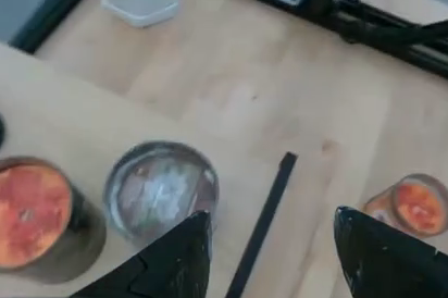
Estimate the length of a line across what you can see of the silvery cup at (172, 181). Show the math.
Real size ≈ 7.8 cm
Endpoints: (105, 212), (210, 164)
Size in the image = √((210 - 105)² + (212 - 164)²) = 115 px
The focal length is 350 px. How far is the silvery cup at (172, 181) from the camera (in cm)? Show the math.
Distance = focal length × real size / size in the image = 350 × 7.8 / 115 = 23.7 cm
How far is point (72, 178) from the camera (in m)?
0.320
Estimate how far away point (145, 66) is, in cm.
54.8
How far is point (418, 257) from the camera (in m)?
0.071
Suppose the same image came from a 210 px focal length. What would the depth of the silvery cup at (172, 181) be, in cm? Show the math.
Distance = focal length × real size / size in the image = 210 × 7.8 / 115 = 14.2 cm
